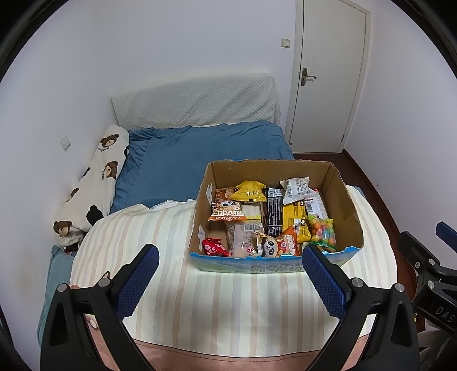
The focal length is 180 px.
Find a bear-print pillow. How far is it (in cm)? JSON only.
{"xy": [94, 185], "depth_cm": 88.4}
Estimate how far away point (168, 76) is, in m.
1.193
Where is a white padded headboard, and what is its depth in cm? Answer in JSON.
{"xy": [194, 103], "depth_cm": 135.7}
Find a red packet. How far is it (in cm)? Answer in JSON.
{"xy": [214, 247], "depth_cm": 35.1}
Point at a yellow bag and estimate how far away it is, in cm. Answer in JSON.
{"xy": [247, 190], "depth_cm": 41.4}
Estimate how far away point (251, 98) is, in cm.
136.0
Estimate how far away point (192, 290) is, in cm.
32.9
